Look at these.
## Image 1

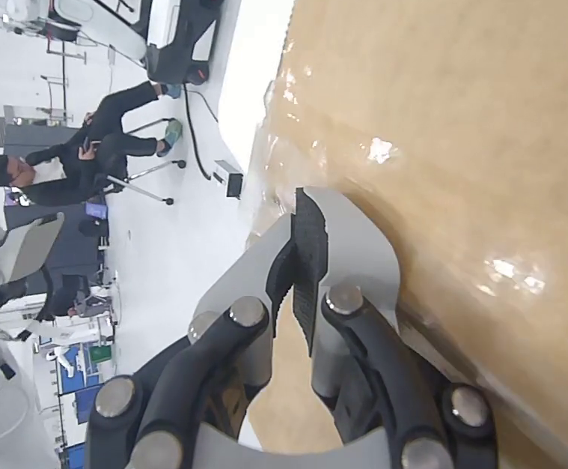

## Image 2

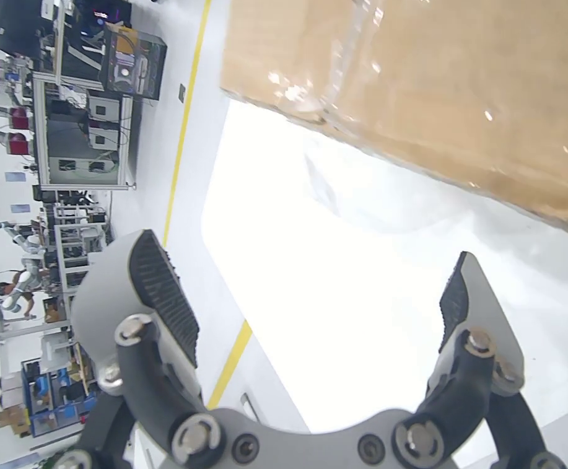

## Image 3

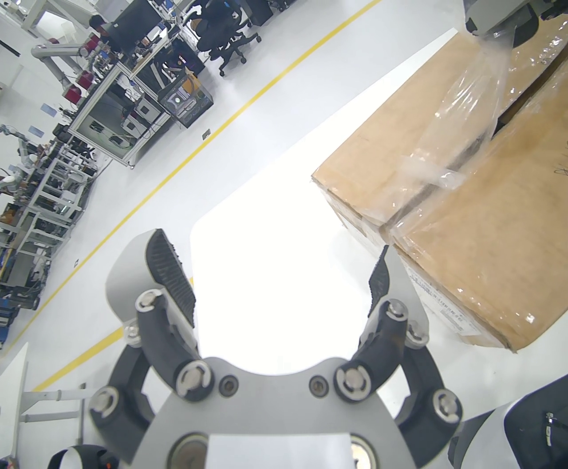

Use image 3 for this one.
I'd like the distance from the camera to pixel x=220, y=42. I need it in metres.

Its depth is about 2.57 meters.

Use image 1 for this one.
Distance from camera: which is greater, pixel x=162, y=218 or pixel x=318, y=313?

Looks like pixel x=162, y=218.

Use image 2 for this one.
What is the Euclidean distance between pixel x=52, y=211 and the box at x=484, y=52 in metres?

Estimated: 6.05 meters.

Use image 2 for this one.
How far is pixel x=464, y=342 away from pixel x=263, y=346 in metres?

approx 0.47 meters

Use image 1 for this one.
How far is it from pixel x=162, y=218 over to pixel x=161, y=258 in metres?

They're about 0.34 meters apart.

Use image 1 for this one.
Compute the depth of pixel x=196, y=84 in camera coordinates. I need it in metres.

It's about 2.06 meters away.

